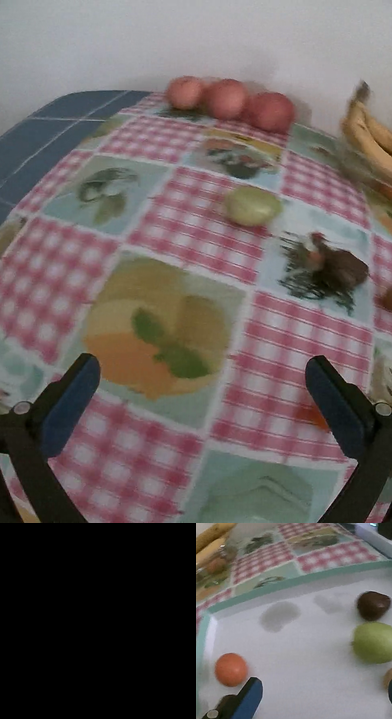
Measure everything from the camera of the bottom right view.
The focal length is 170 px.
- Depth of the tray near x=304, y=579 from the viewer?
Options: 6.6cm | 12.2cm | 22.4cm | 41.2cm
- 22.4cm
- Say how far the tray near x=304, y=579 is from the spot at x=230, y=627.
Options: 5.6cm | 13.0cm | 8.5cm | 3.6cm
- 13.0cm
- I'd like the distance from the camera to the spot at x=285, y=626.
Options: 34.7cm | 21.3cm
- 21.3cm
